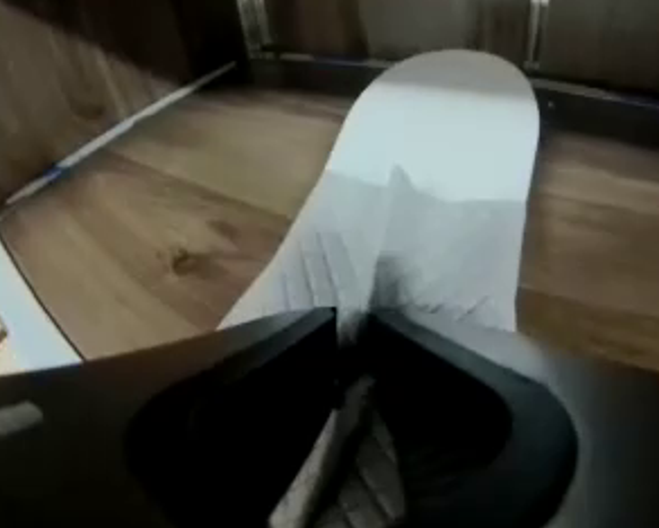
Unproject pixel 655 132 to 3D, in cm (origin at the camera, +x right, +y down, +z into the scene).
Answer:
(25.2, -8.0, 18.3)

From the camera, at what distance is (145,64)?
0.979ft

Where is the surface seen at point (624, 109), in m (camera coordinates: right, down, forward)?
(0.252, -0.111, 0.208)

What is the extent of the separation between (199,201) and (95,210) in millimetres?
84

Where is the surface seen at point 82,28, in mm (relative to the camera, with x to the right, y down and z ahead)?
(-239, -195, 228)

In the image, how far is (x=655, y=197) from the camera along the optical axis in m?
0.151

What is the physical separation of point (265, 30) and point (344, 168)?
0.342m

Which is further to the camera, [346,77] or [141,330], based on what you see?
[346,77]

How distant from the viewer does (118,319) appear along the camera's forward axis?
164 mm

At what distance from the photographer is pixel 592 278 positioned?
0.446ft

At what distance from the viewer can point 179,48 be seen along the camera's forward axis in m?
0.320

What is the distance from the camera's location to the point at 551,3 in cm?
20.6

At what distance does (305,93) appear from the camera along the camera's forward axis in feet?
0.972

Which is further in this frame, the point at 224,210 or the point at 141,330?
the point at 224,210

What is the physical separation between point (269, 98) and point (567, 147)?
0.866 feet

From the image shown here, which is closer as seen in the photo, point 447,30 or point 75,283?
point 75,283

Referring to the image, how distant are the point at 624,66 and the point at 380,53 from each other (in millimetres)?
262

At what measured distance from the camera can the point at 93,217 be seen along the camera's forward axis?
217mm

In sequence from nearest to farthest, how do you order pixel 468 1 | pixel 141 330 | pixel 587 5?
pixel 141 330
pixel 587 5
pixel 468 1

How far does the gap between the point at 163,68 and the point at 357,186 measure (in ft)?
0.989

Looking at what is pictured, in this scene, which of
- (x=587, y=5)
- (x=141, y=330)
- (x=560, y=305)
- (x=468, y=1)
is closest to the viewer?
(x=560, y=305)

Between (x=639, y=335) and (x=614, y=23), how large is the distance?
0.912 feet

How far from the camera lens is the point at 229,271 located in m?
0.174
